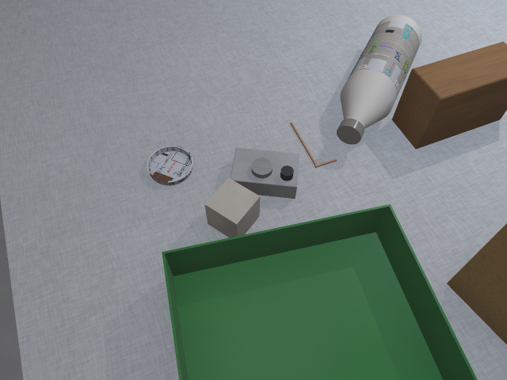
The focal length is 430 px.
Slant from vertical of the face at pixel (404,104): 0°
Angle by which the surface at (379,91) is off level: 35°
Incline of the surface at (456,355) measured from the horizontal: 90°
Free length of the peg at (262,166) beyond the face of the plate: 7 mm
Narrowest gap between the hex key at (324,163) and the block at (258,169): 19 mm
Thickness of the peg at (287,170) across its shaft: 14 mm
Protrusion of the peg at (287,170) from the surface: 10 mm
